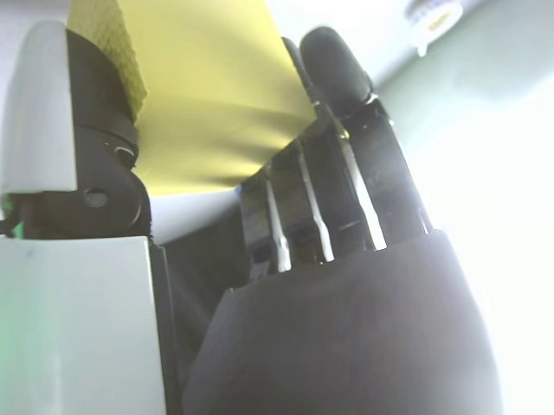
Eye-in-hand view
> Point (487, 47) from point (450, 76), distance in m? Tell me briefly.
approx 0.045 meters
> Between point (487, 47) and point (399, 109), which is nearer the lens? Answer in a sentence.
Point (487, 47) sits closer.
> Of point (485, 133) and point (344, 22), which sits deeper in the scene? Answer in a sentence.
The more distant is point (485, 133).
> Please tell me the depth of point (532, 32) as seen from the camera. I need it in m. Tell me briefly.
Close to 0.283 meters.
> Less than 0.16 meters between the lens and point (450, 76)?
no
